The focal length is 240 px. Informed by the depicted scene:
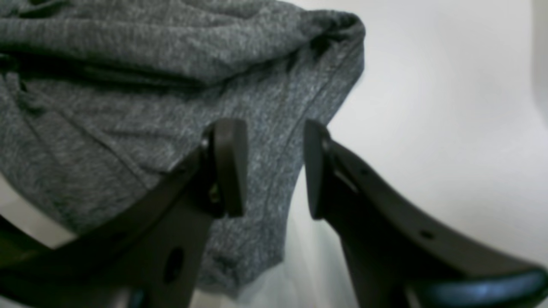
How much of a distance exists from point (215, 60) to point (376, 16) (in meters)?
0.121

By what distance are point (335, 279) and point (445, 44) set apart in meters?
0.186

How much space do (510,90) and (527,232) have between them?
104 millimetres

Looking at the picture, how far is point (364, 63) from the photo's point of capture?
16.7cm

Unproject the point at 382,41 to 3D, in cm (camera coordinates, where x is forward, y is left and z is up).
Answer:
(17.0, -7.8, 8.2)

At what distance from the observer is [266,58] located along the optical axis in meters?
0.164

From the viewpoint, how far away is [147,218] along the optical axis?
6.1 cm

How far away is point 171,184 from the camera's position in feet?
0.249

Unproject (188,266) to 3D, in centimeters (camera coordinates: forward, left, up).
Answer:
(7.9, 2.9, -3.8)

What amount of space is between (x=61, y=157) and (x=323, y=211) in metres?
0.167

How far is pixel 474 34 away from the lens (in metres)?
0.175

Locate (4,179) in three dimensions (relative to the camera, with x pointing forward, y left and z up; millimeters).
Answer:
(151, 178, -17)

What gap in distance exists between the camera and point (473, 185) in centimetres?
16.5

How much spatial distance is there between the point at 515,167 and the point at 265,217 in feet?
0.608

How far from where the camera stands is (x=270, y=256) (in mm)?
148

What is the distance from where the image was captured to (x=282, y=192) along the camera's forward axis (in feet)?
0.470

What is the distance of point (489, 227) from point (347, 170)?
161 mm

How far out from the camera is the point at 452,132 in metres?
0.167
